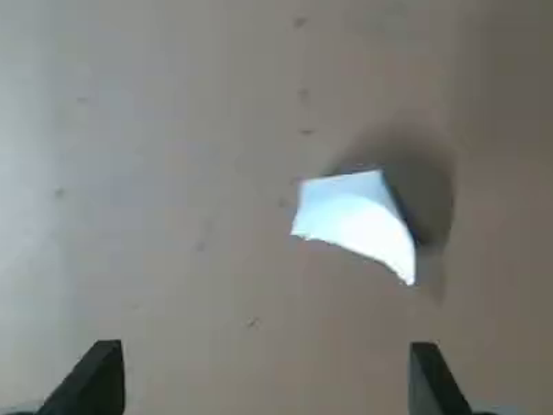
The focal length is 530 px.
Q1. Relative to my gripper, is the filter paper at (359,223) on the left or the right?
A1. Right.

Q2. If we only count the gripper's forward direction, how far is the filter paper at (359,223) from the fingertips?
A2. 125 millimetres.

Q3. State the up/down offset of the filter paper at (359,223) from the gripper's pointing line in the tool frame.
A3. Up by 10 millimetres.

